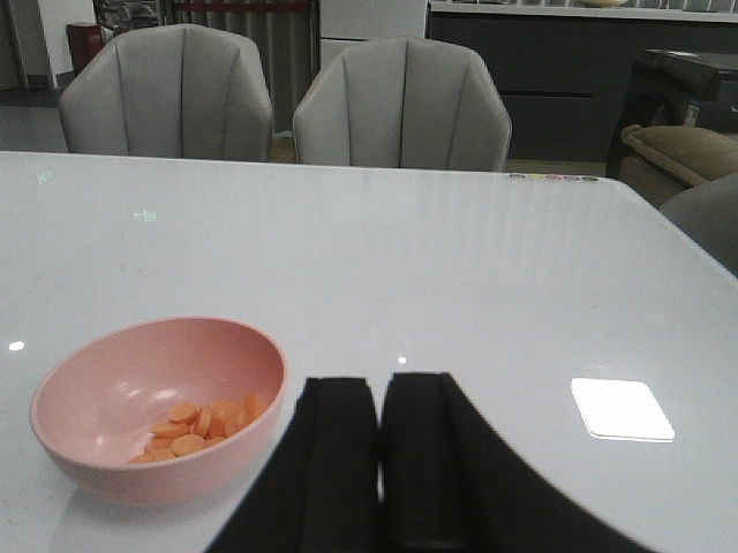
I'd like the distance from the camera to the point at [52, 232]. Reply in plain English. The camera depth at the point at [52, 232] is 25.4 in.
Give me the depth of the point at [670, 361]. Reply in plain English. The camera depth at the point at [670, 361] is 18.0 in.
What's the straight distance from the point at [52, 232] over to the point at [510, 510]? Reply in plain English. Between the point at [52, 232] and the point at [510, 510], the distance is 27.0 in.
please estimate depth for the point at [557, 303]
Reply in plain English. The camera is separated from the point at [557, 303] by 21.0 in.
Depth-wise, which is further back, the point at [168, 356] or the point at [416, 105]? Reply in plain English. Of the point at [168, 356] and the point at [416, 105], the more distant from the viewpoint is the point at [416, 105].
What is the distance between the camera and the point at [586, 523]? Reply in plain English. The depth of the point at [586, 523] is 2.9 in.
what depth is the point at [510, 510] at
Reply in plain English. The estimated depth of the point at [510, 510] from the camera is 3.0 in.
